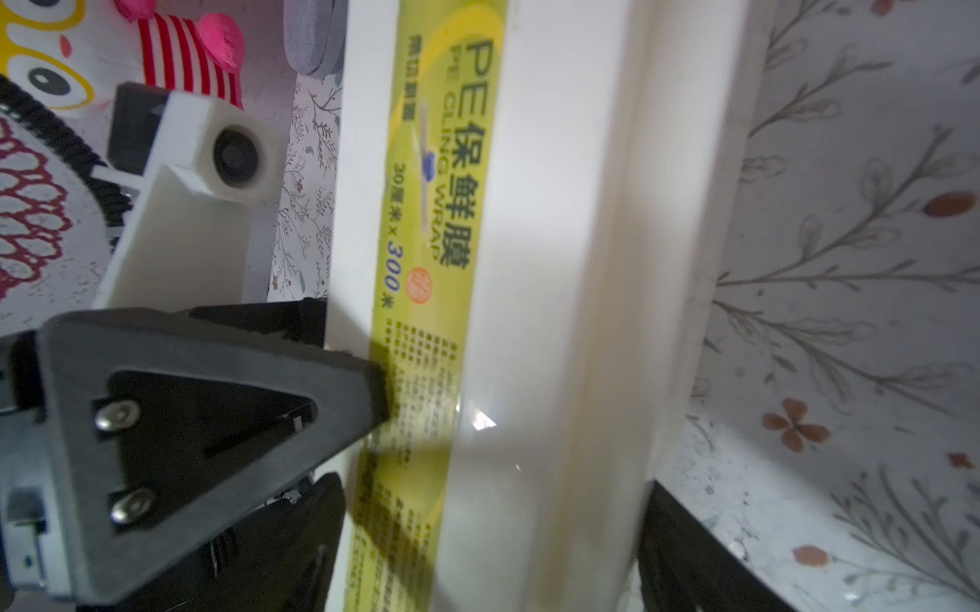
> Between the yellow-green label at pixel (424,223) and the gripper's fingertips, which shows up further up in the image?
the yellow-green label at pixel (424,223)
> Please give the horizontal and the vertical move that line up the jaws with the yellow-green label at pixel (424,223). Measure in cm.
1.5 cm left and 6.7 cm up
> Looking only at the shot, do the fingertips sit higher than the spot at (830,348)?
no
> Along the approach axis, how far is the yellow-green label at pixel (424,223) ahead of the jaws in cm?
1.6 cm
